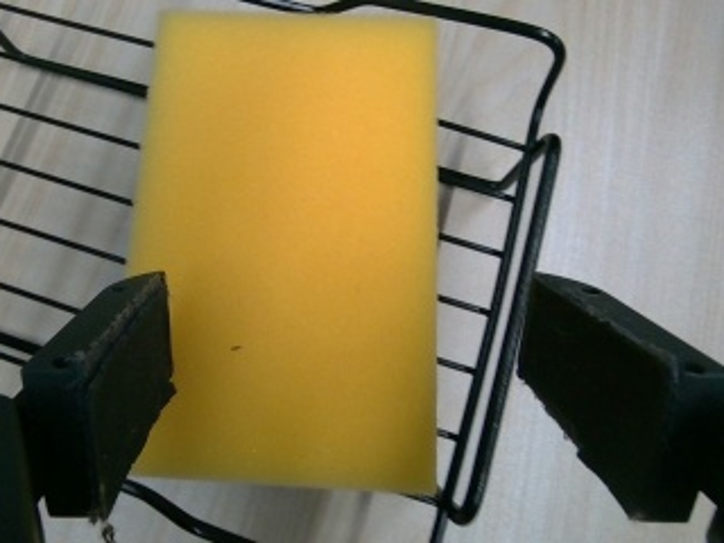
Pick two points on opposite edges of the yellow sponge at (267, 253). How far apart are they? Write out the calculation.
Real size ≈ 7.2 cm
Edges: (130, 253), (435, 253)
Size in the image = 435 - 130 = 305 px
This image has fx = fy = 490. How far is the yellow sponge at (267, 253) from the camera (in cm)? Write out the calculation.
Distance from the camera = focal length · real size / size in the image = 490 · 7.2 / 305 = 11.6 cm
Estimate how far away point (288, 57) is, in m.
0.12
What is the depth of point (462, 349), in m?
0.17
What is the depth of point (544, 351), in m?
0.09
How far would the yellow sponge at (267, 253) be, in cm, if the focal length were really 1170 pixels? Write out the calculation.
Distance from the camera = focal length · real size / size in the image = 1170 · 7.2 / 305 = 27.6 cm
